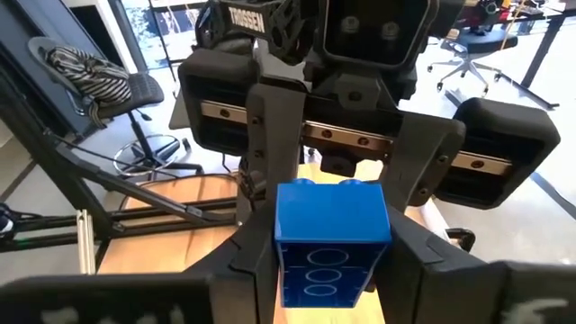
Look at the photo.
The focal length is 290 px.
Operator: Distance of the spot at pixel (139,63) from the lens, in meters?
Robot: 3.263 m
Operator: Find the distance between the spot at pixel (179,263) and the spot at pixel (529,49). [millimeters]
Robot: 3894 mm
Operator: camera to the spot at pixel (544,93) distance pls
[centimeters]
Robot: 274.4 cm
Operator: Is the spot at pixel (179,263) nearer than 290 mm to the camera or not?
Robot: No
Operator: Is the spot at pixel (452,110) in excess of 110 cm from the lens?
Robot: Yes
